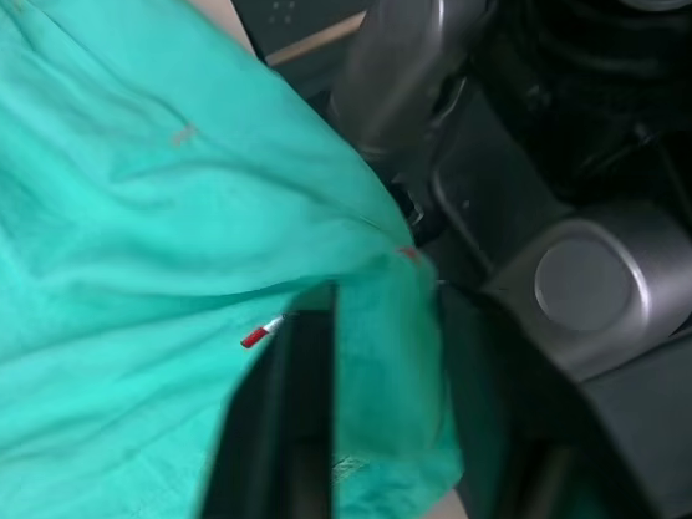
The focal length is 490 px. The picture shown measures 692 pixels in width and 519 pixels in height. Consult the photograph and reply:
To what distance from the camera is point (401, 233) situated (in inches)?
5.71

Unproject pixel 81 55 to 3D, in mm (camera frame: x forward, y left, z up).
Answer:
(209, 114, 88)

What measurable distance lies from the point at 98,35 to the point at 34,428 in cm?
16.2

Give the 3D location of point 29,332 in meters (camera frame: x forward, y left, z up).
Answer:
(0.167, 0.111, -0.026)

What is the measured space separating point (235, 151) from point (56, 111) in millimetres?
79

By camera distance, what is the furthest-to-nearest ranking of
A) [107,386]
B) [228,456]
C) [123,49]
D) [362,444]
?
[123,49] > [107,386] > [362,444] > [228,456]

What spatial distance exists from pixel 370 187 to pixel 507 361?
0.091 m

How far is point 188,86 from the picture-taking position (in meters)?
0.186

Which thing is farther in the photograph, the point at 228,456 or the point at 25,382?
the point at 25,382

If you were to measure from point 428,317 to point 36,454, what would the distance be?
141 millimetres

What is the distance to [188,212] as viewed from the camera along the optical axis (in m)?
0.159

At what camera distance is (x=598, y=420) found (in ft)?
0.223

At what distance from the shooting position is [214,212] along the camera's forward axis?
156 mm

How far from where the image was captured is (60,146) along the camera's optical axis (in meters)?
0.181

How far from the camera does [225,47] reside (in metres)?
0.191

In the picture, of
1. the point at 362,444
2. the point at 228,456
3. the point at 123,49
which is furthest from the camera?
the point at 123,49

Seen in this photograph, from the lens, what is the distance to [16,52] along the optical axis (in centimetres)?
20.9

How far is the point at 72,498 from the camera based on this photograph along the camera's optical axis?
154 mm

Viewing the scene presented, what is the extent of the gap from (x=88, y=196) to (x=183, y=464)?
0.324 feet

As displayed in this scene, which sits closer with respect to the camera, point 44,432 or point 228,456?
point 228,456

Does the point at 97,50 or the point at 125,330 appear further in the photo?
the point at 97,50

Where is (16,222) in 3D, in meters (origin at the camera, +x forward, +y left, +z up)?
(0.181, 0.124, 0.014)

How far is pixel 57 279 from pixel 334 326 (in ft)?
0.417
